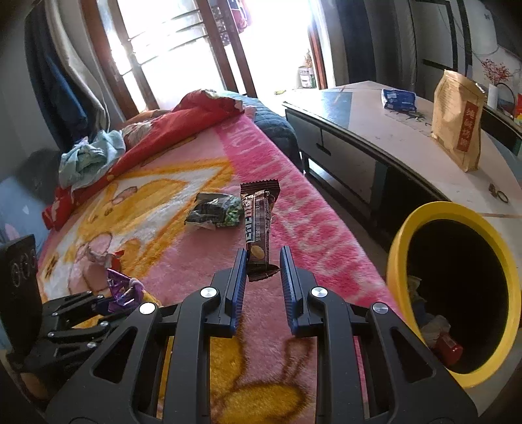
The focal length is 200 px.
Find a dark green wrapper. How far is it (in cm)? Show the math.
Pixel: (214, 212)
Opposite edges: (213, 226), (215, 192)
Span in pixels = sqrt((215 - 213)^2 + (226 - 192)^2) = 34 px
True span ≈ 4.1 cm
Depth = focal length * true span / span in pixels = 200 * 4.1 / 34 = 24.1 cm
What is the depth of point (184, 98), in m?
0.553
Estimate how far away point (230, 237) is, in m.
0.218
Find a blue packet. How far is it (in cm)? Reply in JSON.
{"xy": [398, 98], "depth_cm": 61.0}
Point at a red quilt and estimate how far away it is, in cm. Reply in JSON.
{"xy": [170, 130], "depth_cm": 45.7}
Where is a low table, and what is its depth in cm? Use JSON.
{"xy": [375, 130], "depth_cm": 54.8}
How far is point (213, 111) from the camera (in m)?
0.466
